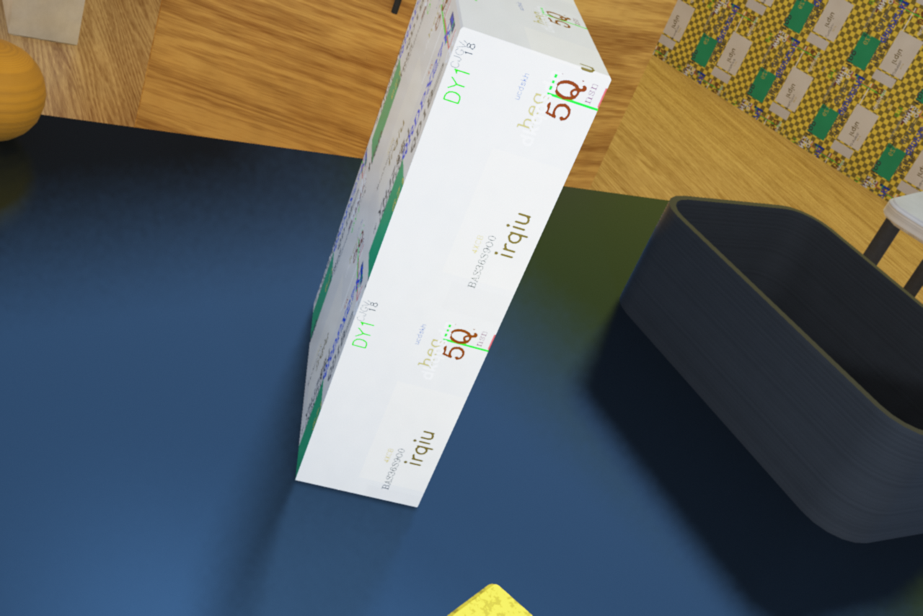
### Camera distance of the spot at (419, 273) (inches)? Digits only.
16.8

### the bin located at (782, 367) or the box located at (440, 233) nearer to camera
box

### distance from camera to the spot at (404, 298) (inches)? Digits only.
17.1

### Depth-wise, the spot at (13, 223) or the spot at (823, 19): which comes first?
spot at (13, 223)

### Between the spot at (914, 224) and the spot at (427, 178), which is nearer the lens?
spot at (427, 178)

### Say the depth of the spot at (795, 278). Use inches. Digits only.
31.4

